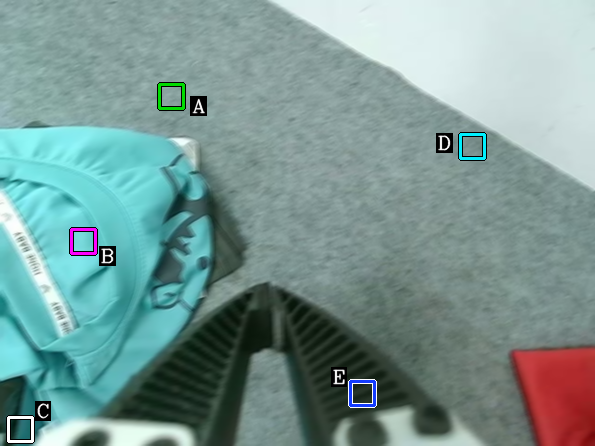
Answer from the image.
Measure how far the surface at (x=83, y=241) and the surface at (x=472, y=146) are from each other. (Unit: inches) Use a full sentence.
The direct distance between the surface at (x=83, y=241) and the surface at (x=472, y=146) works out to 15.2 in.
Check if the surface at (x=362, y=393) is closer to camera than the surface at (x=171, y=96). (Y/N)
Y
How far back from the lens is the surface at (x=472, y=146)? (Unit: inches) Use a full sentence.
In this image, the depth of the surface at (x=472, y=146) is roughly 17.8 in.
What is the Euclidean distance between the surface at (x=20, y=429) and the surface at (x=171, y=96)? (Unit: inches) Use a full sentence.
The distance separating the surface at (x=20, y=429) and the surface at (x=171, y=96) is roughly 11.5 in.
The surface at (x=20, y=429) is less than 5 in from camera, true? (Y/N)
N
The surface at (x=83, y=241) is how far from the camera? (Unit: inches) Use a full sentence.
From the viewpoint of this photo, the surface at (x=83, y=241) is 10.3 in away.
